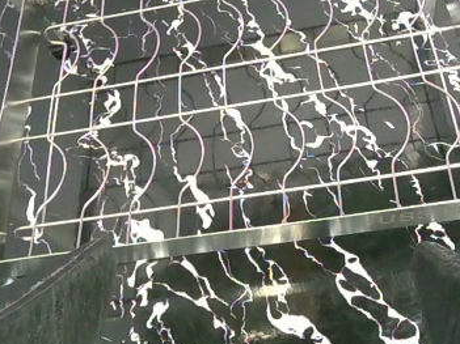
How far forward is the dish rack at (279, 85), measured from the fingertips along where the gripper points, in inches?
11.4 in more.
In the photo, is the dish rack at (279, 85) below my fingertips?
No.
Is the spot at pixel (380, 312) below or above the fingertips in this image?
In the image, the spot at pixel (380, 312) is below the fingertips.
